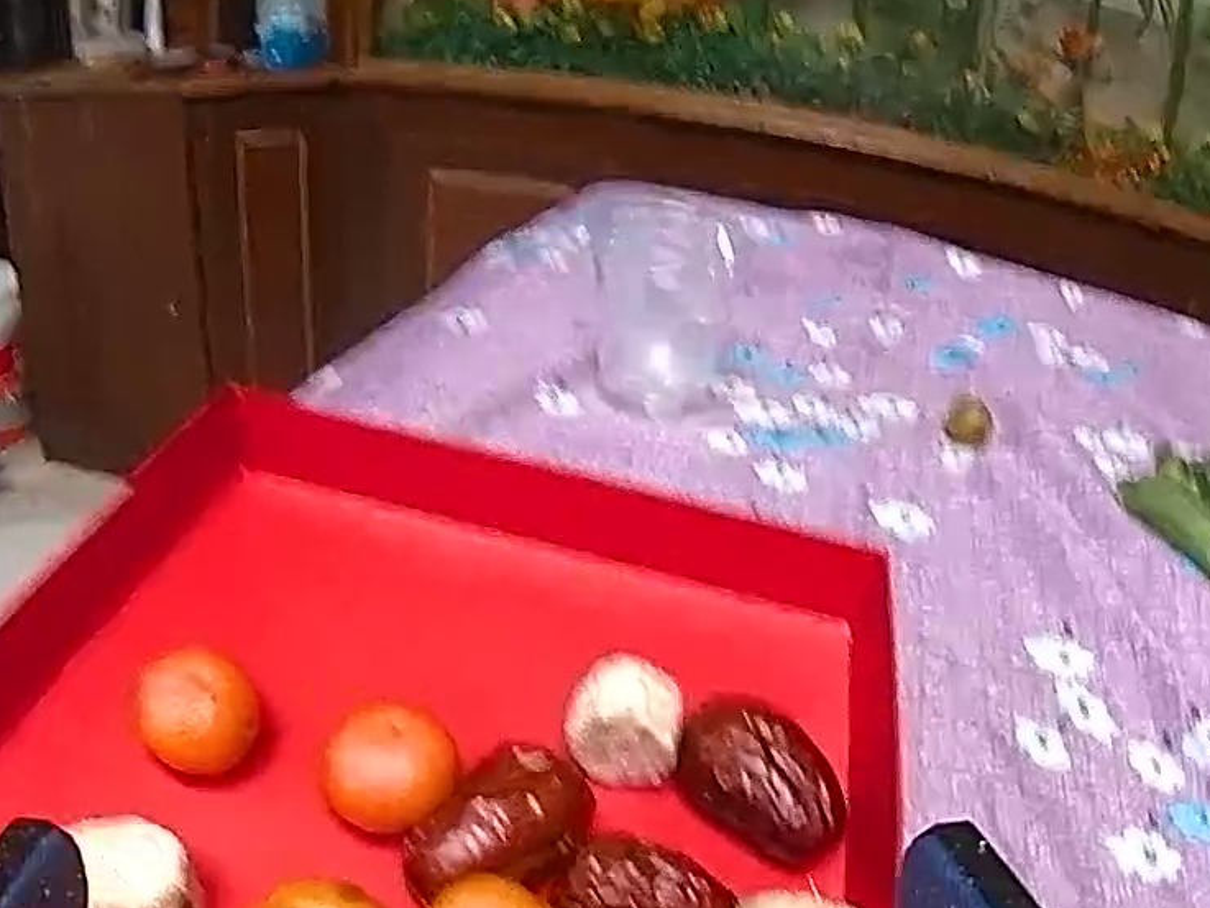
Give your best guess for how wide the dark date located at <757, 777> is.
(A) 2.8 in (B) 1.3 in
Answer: (B)
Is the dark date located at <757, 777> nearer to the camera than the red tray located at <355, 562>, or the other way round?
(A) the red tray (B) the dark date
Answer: (B)
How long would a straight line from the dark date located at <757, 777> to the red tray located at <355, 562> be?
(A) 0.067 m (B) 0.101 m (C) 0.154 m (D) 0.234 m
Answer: (C)
